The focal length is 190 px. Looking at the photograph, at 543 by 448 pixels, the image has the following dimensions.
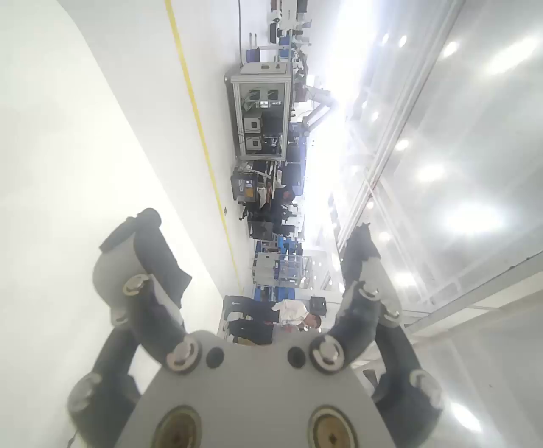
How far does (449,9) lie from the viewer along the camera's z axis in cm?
320.0

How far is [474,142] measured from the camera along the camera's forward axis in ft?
10.10

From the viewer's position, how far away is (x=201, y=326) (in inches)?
26.06

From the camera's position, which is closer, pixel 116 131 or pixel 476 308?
pixel 116 131

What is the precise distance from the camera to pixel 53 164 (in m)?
0.21

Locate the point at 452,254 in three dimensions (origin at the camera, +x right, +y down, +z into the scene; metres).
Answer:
(3.566, 0.602, 3.532)

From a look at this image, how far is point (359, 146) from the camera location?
203.14 inches

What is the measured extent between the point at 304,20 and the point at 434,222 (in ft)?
17.75

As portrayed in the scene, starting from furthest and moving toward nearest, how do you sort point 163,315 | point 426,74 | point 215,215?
point 426,74, point 215,215, point 163,315

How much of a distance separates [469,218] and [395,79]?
352.5cm

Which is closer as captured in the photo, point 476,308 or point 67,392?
point 67,392

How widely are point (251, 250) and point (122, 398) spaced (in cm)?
547.0

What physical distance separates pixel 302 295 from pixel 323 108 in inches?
182.18

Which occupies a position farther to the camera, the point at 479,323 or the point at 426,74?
the point at 426,74

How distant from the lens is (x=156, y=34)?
51.72 inches

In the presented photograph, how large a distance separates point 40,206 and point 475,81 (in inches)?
202.89

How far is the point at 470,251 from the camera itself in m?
3.23

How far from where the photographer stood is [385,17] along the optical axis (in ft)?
14.43

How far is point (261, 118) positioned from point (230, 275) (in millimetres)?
2806

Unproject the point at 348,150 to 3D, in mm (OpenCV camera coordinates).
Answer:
(2414, -1985, 5213)

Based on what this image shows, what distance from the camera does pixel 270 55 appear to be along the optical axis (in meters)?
4.03

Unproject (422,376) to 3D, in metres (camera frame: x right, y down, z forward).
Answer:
(0.054, 0.052, 0.064)

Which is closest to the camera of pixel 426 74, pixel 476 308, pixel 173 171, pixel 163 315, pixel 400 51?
pixel 163 315
